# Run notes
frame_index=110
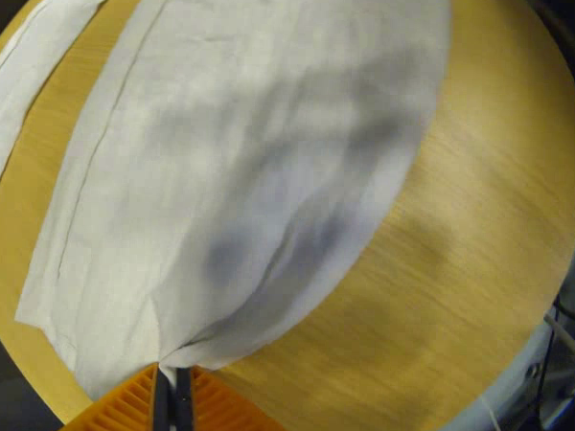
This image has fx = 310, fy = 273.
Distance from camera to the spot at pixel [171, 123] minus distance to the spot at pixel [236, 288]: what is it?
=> By about 2.4 centimetres.
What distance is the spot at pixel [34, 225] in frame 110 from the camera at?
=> 17.6 centimetres from the camera.
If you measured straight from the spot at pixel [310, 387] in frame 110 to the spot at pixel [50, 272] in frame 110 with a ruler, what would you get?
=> The distance is about 17.7 centimetres.
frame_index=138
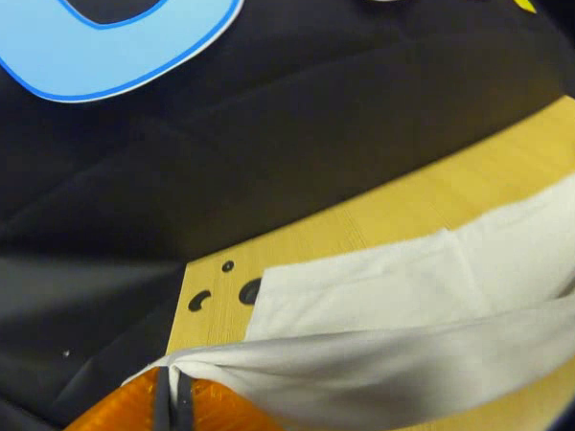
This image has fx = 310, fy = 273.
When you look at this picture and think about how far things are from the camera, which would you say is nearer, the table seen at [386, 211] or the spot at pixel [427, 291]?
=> The spot at pixel [427, 291], it seems.
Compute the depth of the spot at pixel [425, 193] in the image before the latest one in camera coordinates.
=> Roughly 11.3 centimetres.
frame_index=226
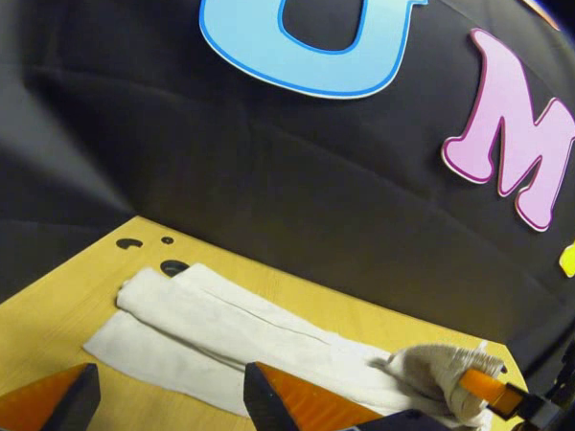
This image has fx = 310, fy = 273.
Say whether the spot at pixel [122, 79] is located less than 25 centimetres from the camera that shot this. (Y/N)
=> N
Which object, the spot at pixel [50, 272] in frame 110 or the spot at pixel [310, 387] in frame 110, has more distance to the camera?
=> I think the spot at pixel [50, 272] in frame 110.
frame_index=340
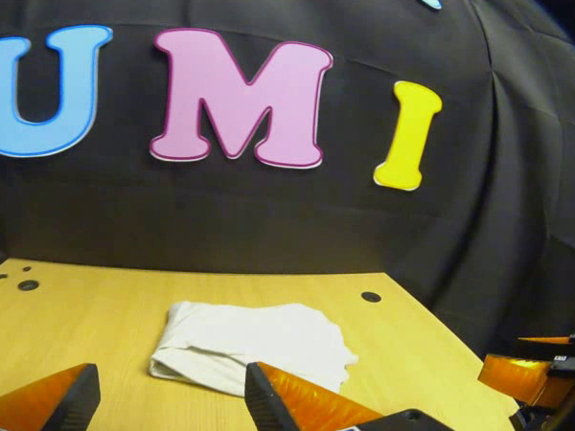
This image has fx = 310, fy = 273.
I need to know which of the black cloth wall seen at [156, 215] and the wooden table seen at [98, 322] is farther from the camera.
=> It's the black cloth wall.
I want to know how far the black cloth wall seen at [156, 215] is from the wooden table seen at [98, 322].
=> Around 28.0 centimetres.
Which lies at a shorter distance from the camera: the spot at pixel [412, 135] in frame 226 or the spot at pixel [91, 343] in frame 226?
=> Looks like the spot at pixel [91, 343] in frame 226.
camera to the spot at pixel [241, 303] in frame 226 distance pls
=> Looks like 42.3 centimetres.
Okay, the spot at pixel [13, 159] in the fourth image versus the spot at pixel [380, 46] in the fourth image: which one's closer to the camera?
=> The spot at pixel [13, 159] in the fourth image sits closer.
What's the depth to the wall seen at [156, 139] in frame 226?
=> Around 43.9 centimetres.
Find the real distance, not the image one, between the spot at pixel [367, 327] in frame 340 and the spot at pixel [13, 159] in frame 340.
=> It's about 84.7 centimetres.
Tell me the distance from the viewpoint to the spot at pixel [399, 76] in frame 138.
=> It's about 34.0 centimetres away.
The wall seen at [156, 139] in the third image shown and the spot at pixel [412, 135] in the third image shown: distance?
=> Straight line: 39.6 centimetres.
